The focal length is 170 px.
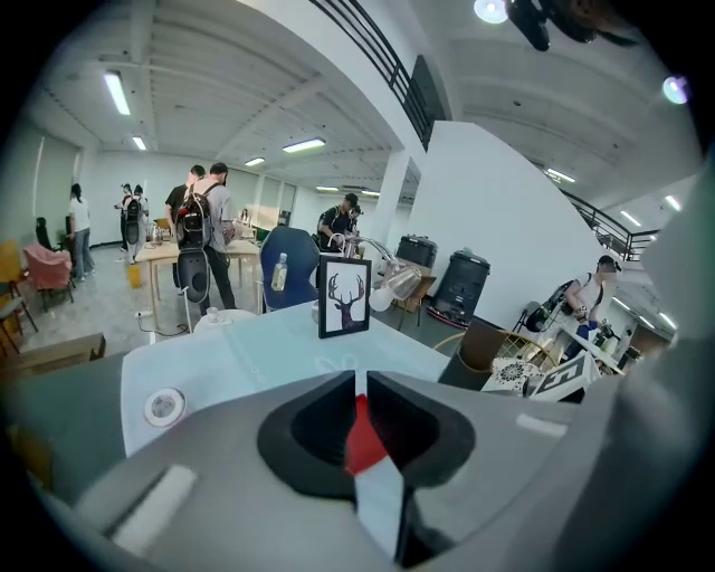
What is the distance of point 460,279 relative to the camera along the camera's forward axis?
206.6 centimetres

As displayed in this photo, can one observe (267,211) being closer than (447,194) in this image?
No

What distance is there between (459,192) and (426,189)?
1.941 ft

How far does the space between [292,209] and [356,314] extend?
17.143 ft

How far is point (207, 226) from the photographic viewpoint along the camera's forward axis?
1.044 m

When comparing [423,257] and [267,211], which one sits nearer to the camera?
[423,257]

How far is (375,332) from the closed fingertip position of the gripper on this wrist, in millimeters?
374

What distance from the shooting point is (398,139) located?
1798 mm

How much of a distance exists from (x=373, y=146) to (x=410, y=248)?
2083 mm

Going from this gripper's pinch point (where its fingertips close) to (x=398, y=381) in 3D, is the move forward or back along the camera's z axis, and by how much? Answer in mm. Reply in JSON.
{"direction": "back", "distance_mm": 25}

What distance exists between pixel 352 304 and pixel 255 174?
6.224m

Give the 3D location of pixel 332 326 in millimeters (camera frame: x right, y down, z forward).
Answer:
(-65, 95, 406)

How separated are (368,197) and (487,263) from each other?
3692 millimetres

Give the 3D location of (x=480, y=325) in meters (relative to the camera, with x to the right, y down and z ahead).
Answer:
(0.250, 0.077, 0.298)

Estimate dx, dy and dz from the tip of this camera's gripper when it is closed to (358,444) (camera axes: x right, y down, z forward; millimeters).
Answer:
(-9, 164, 75)

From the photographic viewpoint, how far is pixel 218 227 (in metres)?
1.142

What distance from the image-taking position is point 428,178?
259.2 cm

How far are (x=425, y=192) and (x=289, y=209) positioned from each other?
386.6cm

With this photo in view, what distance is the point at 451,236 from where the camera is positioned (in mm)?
2530

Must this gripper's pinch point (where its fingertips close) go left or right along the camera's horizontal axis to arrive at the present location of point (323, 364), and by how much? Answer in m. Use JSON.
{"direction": "left", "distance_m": 0.079}

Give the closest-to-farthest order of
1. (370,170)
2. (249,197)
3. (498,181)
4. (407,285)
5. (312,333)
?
(407,285), (312,333), (498,181), (370,170), (249,197)

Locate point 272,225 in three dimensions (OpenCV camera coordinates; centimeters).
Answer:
(-265.3, -193.5, 466.5)

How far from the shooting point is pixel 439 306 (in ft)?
7.493

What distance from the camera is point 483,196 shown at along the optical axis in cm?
216.1

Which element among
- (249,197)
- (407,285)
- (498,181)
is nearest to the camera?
(407,285)

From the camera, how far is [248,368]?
0.255m

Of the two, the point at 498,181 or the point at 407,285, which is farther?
the point at 498,181
